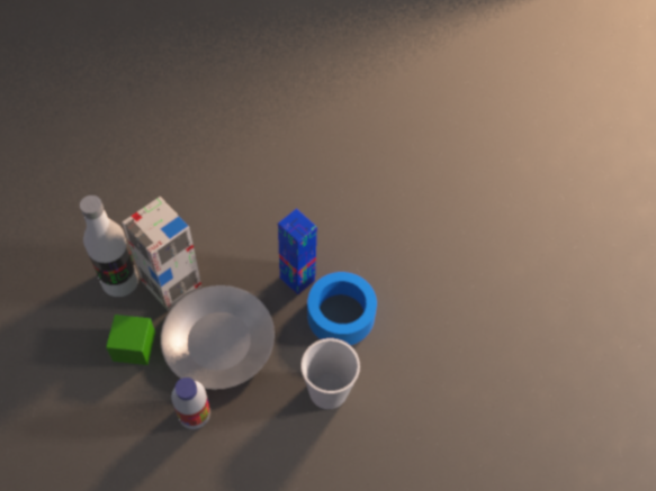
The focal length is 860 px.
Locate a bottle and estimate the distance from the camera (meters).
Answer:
(190, 403), 1.210 meters

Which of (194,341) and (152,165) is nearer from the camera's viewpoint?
(194,341)

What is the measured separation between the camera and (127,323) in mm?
1307

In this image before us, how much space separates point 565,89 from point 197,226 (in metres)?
0.748

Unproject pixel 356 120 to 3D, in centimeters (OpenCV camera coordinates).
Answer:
(5.2, -23.1, 158.6)

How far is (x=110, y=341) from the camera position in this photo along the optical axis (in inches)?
50.85

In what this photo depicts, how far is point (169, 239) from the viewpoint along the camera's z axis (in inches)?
48.41

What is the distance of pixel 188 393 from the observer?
1195mm

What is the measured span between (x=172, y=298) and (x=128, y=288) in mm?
78

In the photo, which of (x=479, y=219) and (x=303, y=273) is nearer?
(x=303, y=273)

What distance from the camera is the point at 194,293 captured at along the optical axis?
137.2 centimetres

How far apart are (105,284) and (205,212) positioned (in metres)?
0.218

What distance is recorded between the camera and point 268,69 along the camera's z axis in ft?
5.390

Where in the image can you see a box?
[297, 251]

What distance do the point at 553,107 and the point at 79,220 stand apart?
889mm

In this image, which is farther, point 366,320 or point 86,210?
point 366,320

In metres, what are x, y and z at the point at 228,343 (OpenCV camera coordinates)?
(-0.156, 0.154, 1.351)

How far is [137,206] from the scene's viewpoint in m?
1.479

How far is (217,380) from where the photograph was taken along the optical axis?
1.308 m
